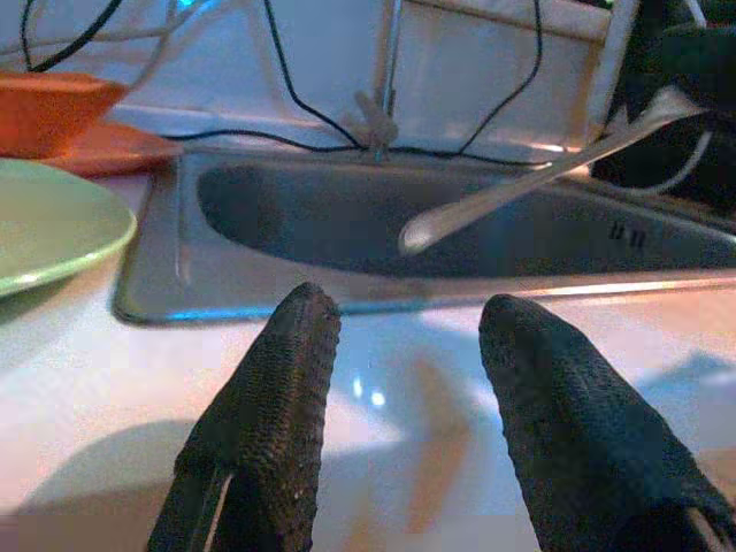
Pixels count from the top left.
Camera distance of point <652, 247>? Roughly is fine.

48 centimetres.

From the camera, how far is point <153, 359>? Roughly is fine.

14 centimetres.

Determine whether point <554, 327> or point <82, 153> is closer to the camera.

Point <554, 327>.

In this picture, how far from the camera is point <432, 147>? Roughly is fine.

67 centimetres.

